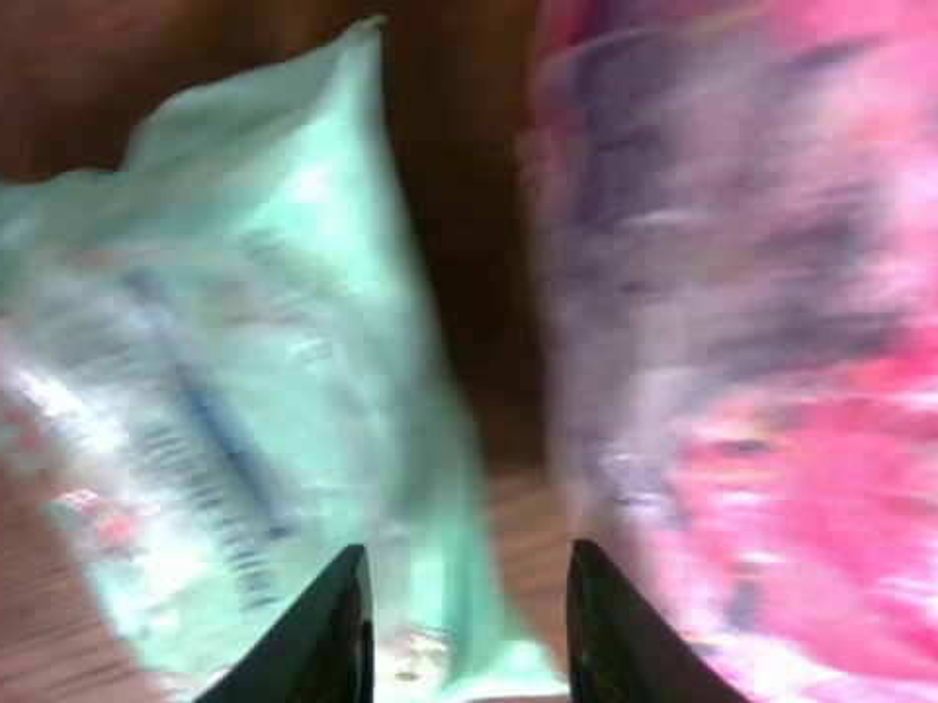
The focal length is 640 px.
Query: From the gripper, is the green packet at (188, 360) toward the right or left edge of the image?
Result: Left
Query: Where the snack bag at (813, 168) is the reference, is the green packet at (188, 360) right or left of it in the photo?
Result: Left
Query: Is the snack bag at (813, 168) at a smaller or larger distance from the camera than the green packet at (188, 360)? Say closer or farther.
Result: Closer
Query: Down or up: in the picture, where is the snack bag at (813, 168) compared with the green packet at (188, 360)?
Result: Up
